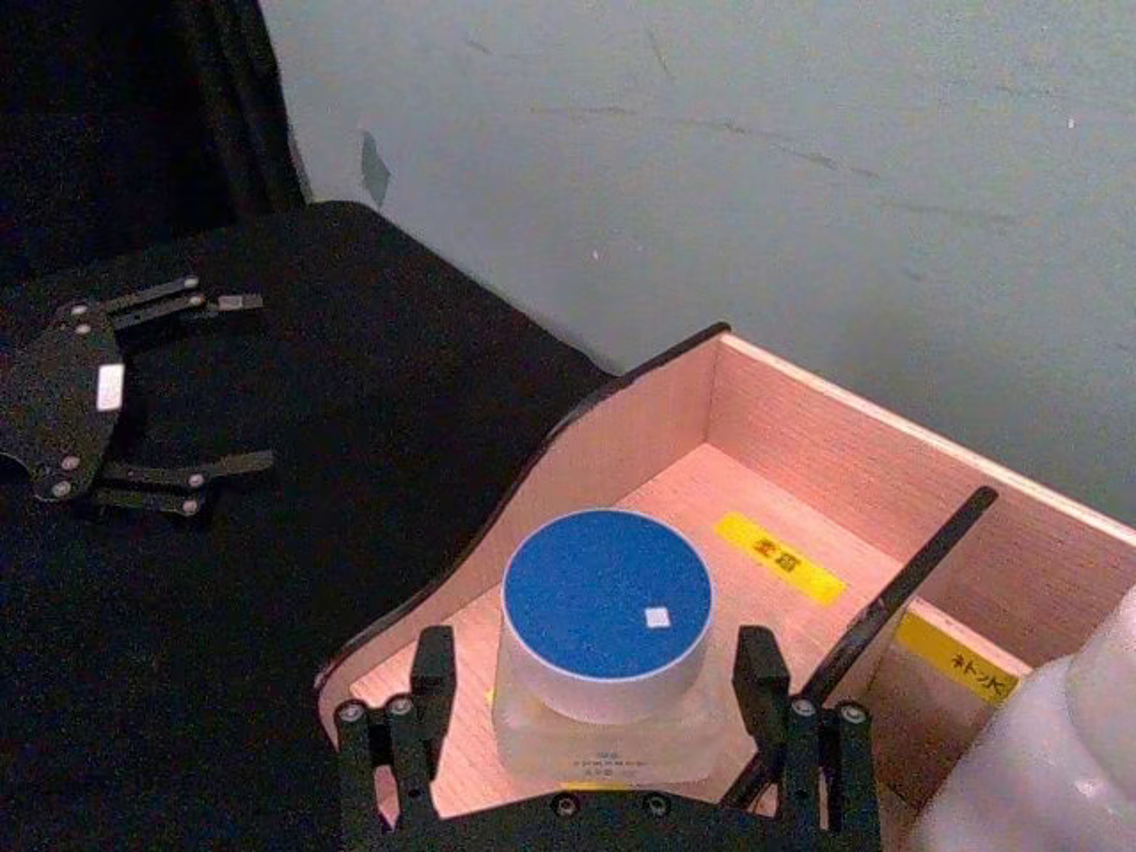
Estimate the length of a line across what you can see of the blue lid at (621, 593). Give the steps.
Physical span ≈ 5.0 cm
Endpoints: (503, 593), (710, 593)
Span in pixels = 710 - 503 = 207 px
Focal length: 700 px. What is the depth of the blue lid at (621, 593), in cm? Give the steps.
Depth = focal length * physical span / span in pixels = 700 * 5.0 / 207 = 16.9 cm
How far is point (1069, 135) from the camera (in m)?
0.223
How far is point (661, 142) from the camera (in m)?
0.367
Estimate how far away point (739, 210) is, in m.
0.344
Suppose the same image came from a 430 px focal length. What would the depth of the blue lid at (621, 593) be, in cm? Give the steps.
Depth = focal length * physical span / span in pixels = 430 * 5.0 / 207 = 10.4 cm
